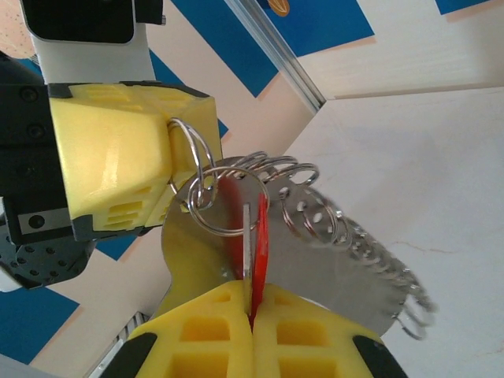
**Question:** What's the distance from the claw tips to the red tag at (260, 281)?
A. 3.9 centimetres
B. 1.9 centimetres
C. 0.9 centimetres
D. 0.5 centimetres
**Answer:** B

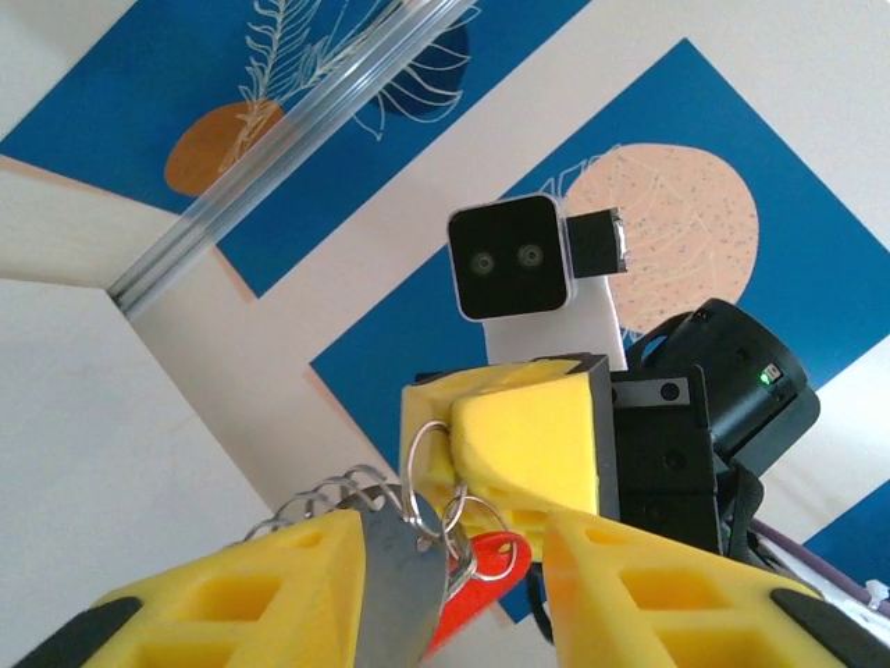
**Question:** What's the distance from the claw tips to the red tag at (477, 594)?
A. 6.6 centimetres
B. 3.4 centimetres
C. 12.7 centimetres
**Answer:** B

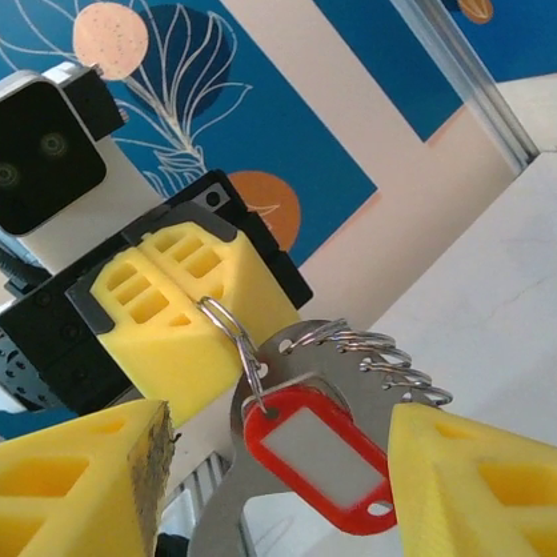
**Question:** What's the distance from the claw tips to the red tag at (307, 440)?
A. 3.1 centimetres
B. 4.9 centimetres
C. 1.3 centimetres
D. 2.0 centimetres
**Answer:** A

